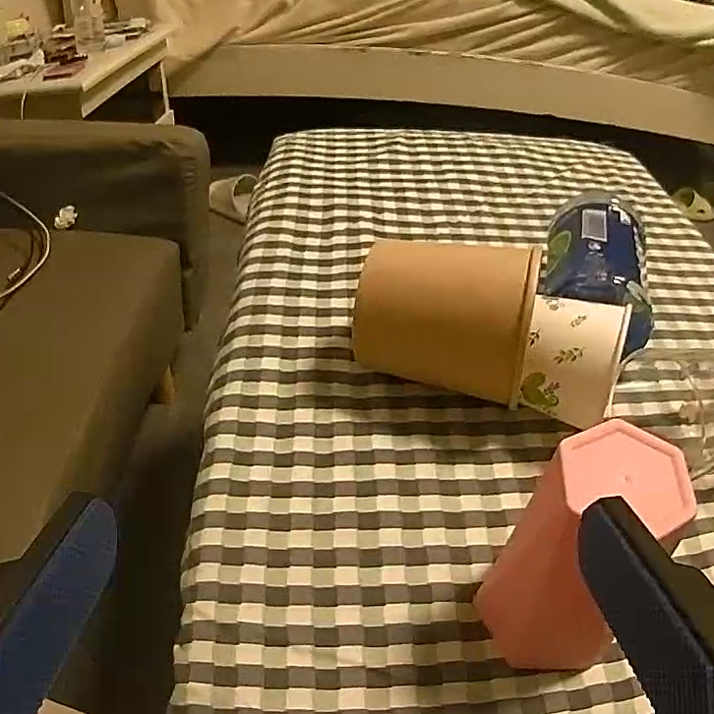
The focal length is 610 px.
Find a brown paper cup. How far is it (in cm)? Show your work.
Position in the image: (442, 314)
Opposite edges: (356, 296), (527, 327)
Apparent size = √((527 - 356)² + (327 - 296)²) = 174 px
True size ≈ 8.5 cm
Distance = focal length × true size / apparent size = 610 × 8.5 / 174 = 29.8 cm
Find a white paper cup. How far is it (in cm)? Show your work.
Position in the image: (572, 340)
Opposite edges: (560, 420), (582, 301)
Apparent size = √((582 - 560)² + (420 - 301)²) = 121 px
True size ≈ 6.1 cm
Distance = focal length × true size / apparent size = 610 × 6.1 / 121 = 30.8 cm
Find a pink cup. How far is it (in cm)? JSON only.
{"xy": [534, 603], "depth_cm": 19.4}
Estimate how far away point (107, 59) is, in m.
1.043
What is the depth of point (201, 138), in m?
0.840
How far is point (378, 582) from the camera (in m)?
0.247
